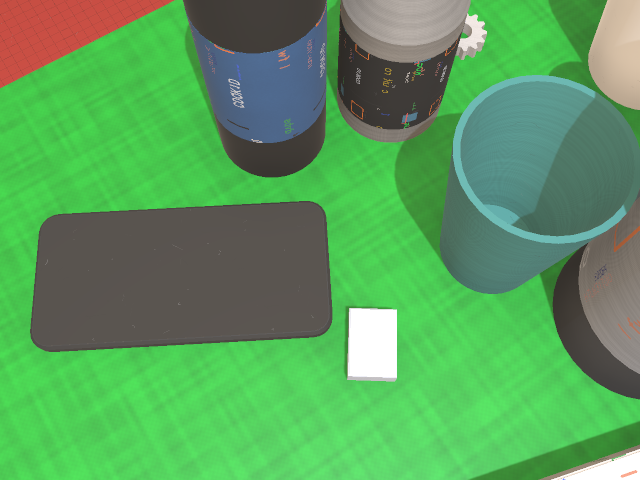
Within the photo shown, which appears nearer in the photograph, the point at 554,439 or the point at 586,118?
the point at 586,118

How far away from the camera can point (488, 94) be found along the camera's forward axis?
291 millimetres

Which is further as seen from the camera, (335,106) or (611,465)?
(335,106)

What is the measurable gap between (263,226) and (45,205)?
4.79 inches

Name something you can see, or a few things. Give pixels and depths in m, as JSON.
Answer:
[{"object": "cup", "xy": [533, 180], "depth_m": 0.352}, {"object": "block", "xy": [372, 344], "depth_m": 0.348}]

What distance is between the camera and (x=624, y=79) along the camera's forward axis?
0.39m

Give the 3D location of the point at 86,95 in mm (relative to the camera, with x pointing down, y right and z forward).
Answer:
(-84, -136, 413)

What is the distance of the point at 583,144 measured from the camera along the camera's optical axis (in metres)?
0.31

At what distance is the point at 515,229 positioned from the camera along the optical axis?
0.27 metres

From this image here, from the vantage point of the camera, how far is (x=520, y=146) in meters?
0.33

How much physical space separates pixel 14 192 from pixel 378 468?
0.24 meters

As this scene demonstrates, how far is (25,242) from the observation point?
0.38 metres

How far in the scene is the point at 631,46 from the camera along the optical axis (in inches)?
14.37

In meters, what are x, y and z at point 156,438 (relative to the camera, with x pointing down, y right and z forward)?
(0.096, -0.079, 0.345)

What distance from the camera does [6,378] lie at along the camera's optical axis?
355mm

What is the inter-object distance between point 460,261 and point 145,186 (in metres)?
0.18

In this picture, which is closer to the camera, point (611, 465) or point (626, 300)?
point (626, 300)

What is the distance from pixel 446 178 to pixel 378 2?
11.7cm
